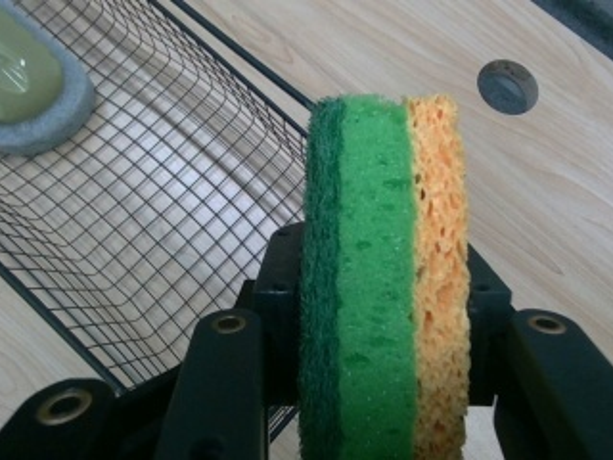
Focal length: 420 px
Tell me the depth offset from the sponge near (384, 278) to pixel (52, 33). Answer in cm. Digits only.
24.3
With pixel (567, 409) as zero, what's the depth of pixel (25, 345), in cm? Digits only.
20.3
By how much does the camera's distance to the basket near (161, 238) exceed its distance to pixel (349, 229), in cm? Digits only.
20.6
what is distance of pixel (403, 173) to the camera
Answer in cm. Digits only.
6.9
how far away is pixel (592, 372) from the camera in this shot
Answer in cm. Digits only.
5.8
